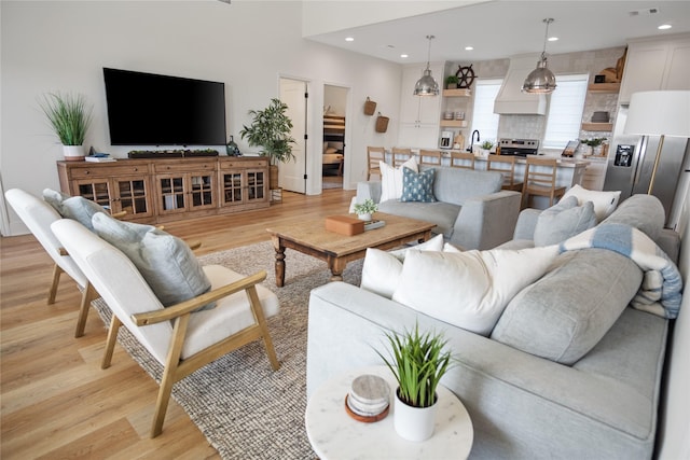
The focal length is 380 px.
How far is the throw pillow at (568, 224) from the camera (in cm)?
223.6
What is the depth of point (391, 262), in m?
1.40
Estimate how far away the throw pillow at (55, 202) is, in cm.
216.2
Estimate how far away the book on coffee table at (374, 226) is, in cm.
306.4
